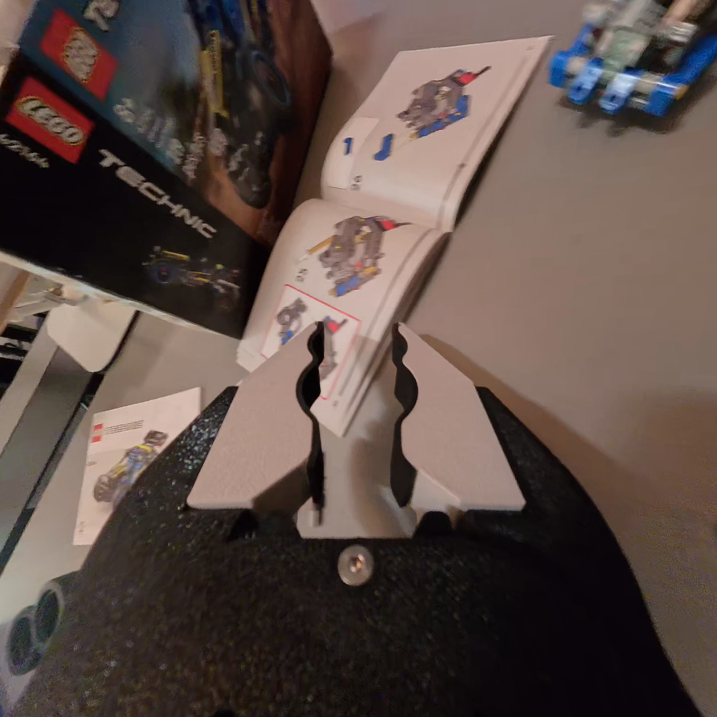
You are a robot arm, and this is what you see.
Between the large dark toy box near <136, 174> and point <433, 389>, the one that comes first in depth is point <433, 389>.
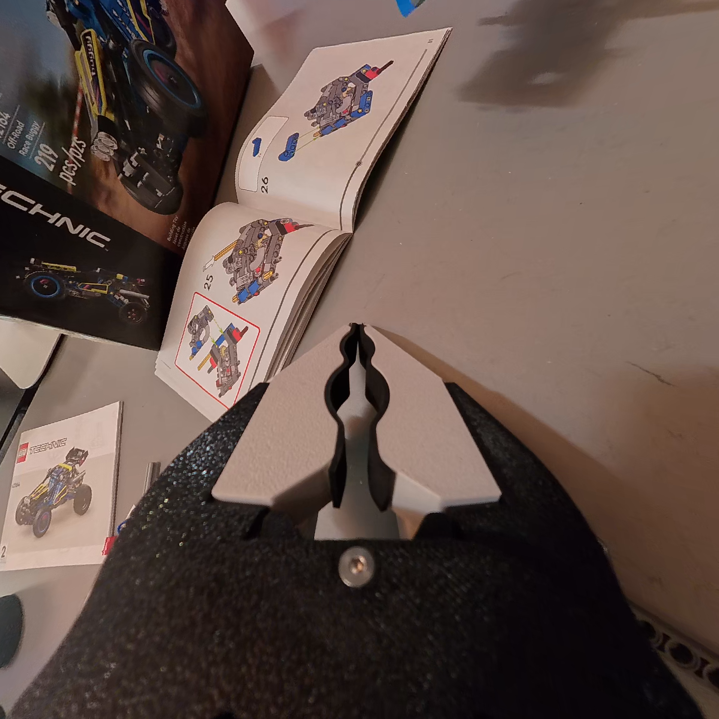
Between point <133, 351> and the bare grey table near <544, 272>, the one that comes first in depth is the bare grey table near <544, 272>.
